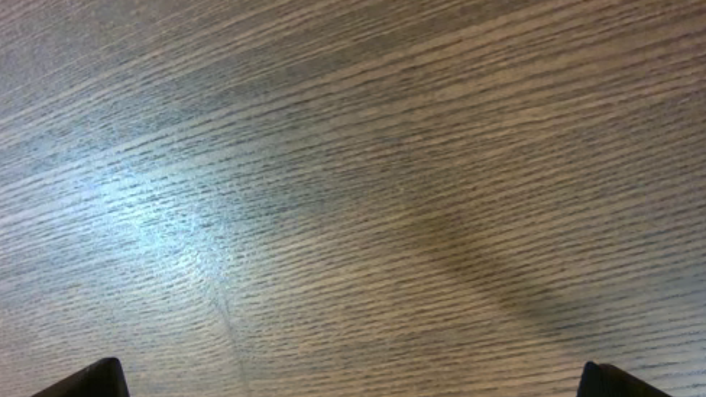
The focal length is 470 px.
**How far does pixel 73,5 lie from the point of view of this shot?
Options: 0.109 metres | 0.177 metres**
0.177 metres

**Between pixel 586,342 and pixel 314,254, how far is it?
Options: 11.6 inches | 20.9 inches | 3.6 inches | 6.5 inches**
3.6 inches

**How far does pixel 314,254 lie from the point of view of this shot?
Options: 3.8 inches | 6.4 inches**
6.4 inches

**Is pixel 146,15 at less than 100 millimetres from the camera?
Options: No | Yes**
No

